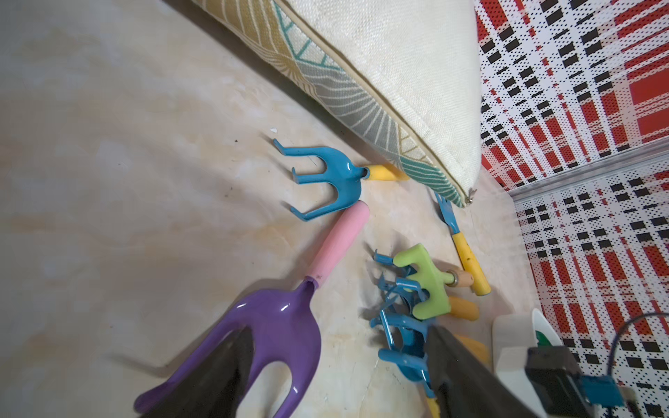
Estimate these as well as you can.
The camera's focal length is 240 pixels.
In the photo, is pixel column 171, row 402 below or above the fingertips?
In the photo, pixel column 171, row 402 is below the fingertips.
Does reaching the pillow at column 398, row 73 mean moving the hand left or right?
Looks like right.
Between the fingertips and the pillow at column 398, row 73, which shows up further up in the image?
The pillow at column 398, row 73 is further up in the image.
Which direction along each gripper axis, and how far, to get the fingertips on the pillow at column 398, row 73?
It's 4.5 centimeters right, 9.2 centimeters up and 13.7 centimeters forward in the gripper's frame.
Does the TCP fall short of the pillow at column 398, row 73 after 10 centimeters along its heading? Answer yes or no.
Yes.
